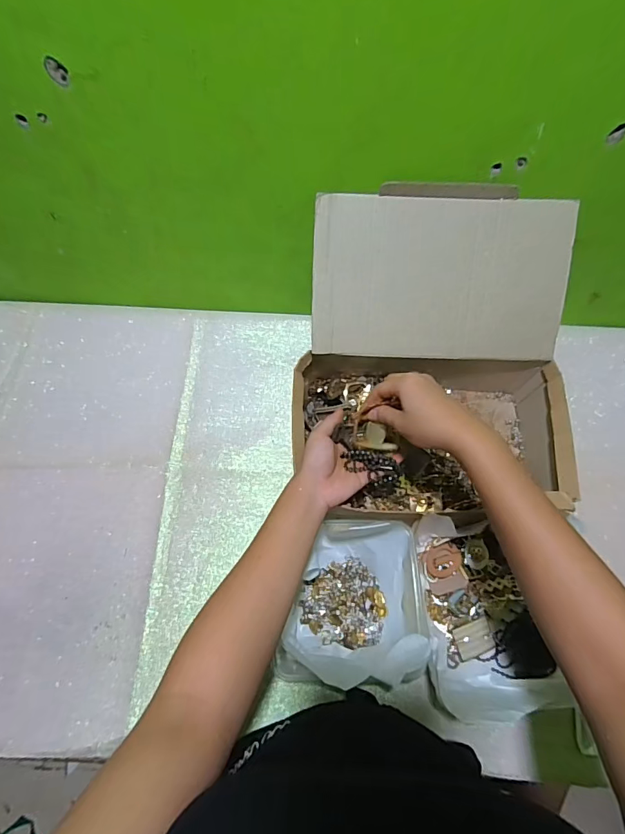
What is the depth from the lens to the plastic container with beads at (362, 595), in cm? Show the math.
Opposite edges: (346, 520), (346, 691)
True size across the line of sight ≈ 19.5 cm
Apparent size = 691 − 520 = 171 px
Focal length ≈ 420 px
Depth = focal length × true size ÷ apparent size = 420 × 19.5 ÷ 171 = 47.9 cm
